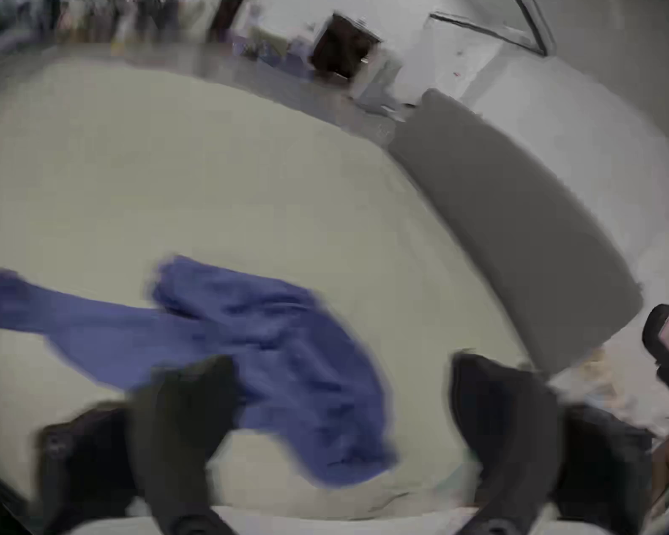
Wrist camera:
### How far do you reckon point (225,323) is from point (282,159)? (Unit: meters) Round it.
0.59 meters.

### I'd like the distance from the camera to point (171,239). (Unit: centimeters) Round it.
36 centimeters.

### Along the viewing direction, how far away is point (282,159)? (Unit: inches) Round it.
28 inches.

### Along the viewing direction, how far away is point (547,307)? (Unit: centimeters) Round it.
63 centimeters.

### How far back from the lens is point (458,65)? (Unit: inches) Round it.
203 inches.

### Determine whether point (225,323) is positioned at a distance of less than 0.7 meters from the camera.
Yes.

